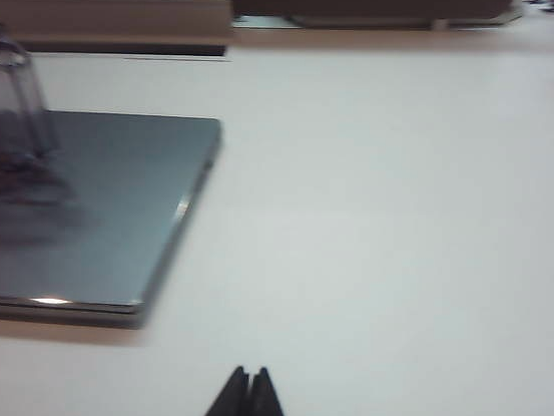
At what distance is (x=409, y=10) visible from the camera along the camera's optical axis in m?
0.688

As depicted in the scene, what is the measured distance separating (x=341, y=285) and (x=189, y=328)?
0.094 m

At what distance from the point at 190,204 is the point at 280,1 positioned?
473mm

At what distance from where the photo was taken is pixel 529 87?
1.736 ft

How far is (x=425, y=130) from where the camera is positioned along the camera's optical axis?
0.446m

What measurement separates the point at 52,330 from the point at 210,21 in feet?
1.802

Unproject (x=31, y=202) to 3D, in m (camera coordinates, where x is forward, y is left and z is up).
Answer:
(0.330, 0.172, 0.004)

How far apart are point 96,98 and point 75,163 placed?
0.178 meters

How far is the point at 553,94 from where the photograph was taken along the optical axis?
0.512 m

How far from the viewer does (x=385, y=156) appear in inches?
16.07

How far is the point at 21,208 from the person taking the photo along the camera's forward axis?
324mm

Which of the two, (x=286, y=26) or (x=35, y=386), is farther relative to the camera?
(x=286, y=26)

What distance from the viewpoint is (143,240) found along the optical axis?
0.296m

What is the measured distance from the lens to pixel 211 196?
0.363 metres

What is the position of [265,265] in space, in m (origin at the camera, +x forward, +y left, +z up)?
(0.299, 0.007, -0.038)

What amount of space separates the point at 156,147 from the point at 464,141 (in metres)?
0.281

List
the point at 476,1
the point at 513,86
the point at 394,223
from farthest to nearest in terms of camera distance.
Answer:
the point at 476,1
the point at 513,86
the point at 394,223

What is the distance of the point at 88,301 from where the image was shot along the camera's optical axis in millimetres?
257

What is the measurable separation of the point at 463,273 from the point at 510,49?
489 mm

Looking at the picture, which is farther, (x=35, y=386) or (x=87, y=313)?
(x=87, y=313)

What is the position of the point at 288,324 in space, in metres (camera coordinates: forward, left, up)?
(0.260, -0.006, -0.066)

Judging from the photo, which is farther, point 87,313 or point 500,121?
point 500,121

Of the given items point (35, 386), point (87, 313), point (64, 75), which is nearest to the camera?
point (35, 386)
